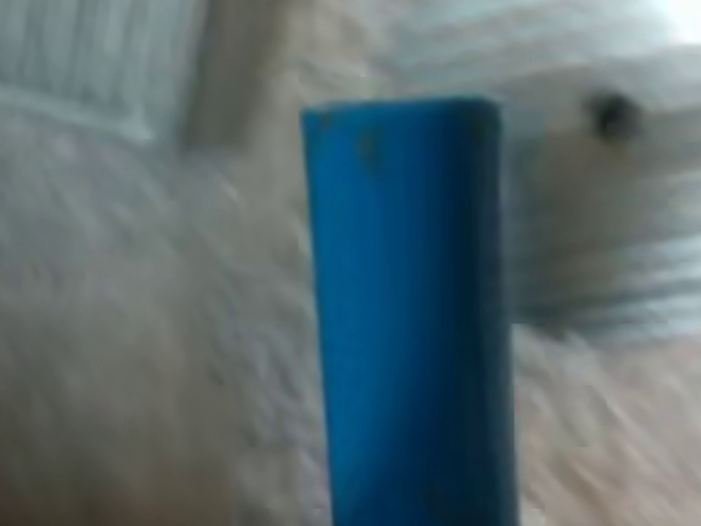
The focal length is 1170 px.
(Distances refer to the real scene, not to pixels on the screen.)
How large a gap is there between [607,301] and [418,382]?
1.86 inches

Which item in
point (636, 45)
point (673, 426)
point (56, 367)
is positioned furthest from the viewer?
point (56, 367)

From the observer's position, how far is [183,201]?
0.546ft

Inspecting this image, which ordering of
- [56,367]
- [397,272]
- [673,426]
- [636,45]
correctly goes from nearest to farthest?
1. [397,272]
2. [636,45]
3. [673,426]
4. [56,367]

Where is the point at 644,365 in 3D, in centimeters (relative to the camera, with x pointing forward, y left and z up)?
(15.4, -3.9, -1.4)

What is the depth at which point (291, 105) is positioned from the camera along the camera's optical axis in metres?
0.160

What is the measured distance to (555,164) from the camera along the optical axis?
12.5 centimetres

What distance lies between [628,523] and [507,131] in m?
0.063

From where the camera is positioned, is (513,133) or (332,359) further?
(513,133)

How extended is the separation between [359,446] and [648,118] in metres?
0.054

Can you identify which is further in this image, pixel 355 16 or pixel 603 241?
pixel 355 16

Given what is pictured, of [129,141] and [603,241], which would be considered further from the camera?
[129,141]

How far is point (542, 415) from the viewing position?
0.159m

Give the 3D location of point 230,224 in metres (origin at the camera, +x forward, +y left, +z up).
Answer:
(0.165, 0.017, 0.005)

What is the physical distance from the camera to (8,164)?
172 mm

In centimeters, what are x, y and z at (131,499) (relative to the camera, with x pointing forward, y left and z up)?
(17.7, 3.3, -3.6)

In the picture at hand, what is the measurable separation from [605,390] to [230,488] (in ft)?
0.187

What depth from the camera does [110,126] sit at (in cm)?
13.7

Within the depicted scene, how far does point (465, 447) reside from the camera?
8.7cm

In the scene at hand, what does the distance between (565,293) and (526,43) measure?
0.089 ft

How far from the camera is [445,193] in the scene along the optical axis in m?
0.084

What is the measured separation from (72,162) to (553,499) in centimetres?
8.3

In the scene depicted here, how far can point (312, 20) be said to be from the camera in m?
0.157
